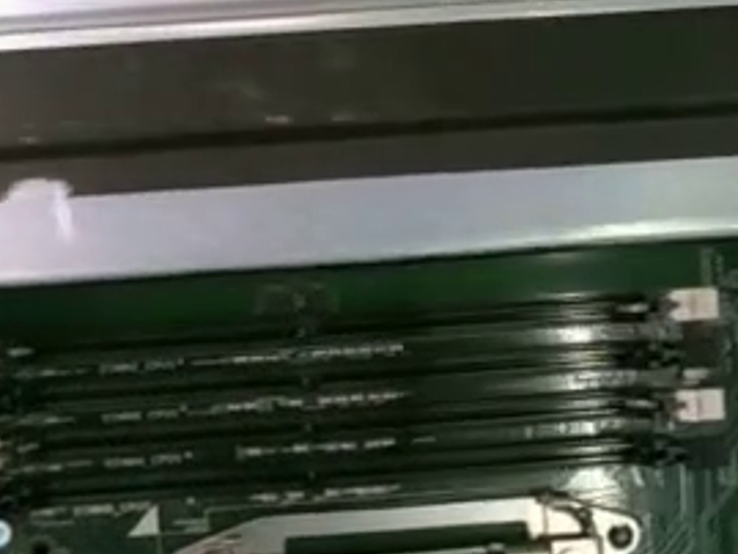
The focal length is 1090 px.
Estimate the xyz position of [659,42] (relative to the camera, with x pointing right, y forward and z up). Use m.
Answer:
(0.023, 0.093, 0.019)

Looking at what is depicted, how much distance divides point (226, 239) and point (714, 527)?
19.5 centimetres

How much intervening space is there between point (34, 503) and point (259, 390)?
5.4cm

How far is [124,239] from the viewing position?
85 mm

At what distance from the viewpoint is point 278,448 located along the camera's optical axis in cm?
23.4

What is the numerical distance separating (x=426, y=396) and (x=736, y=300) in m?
0.072

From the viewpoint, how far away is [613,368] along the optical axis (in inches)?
9.65

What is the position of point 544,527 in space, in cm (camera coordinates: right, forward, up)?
(3.7, 24.2, -5.4)

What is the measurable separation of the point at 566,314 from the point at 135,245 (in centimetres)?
17.1

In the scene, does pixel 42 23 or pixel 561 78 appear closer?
pixel 561 78

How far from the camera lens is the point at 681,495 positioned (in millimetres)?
251

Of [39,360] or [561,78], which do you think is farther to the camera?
[39,360]

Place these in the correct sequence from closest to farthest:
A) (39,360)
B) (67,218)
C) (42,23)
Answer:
(67,218)
(39,360)
(42,23)

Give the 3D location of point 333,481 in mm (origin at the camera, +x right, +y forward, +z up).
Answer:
(-8, 235, -44)

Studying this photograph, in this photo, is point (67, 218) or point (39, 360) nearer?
point (67, 218)

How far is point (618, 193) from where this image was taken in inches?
3.64

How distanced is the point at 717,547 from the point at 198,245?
19.8 cm

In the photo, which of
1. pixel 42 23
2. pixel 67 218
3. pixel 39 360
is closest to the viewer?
pixel 67 218

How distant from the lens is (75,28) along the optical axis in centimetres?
25.8

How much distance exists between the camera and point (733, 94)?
0.094 meters

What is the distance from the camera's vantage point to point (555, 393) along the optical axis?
0.244m

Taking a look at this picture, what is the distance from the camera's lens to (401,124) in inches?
3.50
